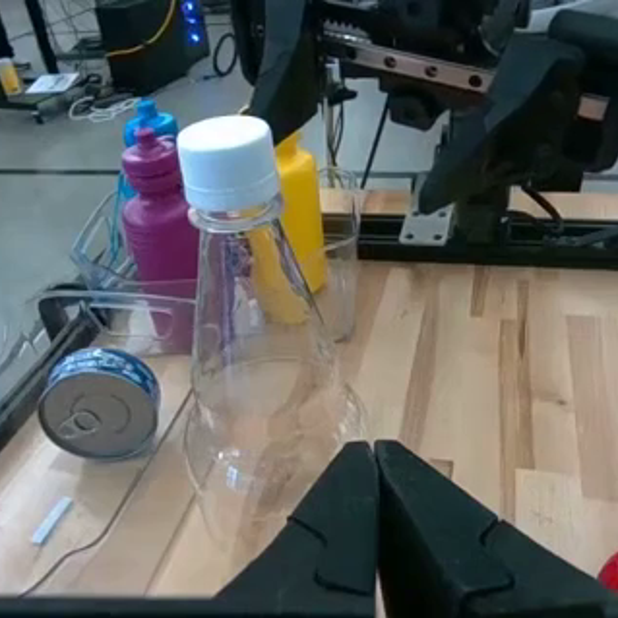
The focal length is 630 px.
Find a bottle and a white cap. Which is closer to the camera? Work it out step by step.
Bottle: at (276, 415), depth: about 25.4 cm
White cap: at (227, 163), depth: about 19.6 cm
Compare the depths: 19.6 < 25.4
Closer to the camera: white cap
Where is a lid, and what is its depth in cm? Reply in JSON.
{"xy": [150, 157], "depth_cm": 49.6}
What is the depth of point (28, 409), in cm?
54.2
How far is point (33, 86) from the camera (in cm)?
420.9
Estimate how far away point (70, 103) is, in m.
4.131
